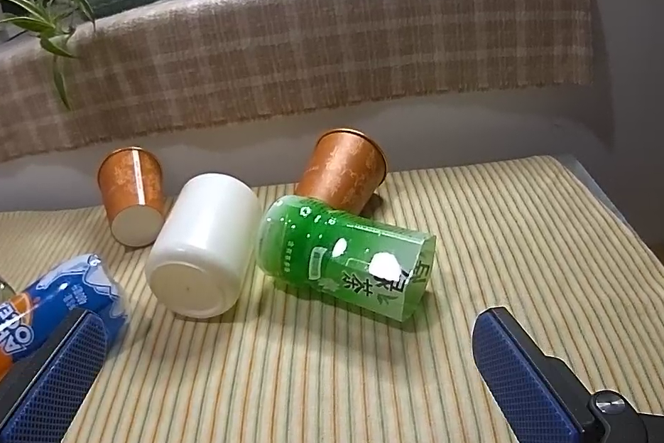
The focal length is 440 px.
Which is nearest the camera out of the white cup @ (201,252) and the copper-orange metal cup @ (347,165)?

The white cup, I think.

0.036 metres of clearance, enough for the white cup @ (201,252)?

no

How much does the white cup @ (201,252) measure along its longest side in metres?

About 0.113 metres.

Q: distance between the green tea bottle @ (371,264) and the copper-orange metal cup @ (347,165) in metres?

Best guess: 0.117 metres.

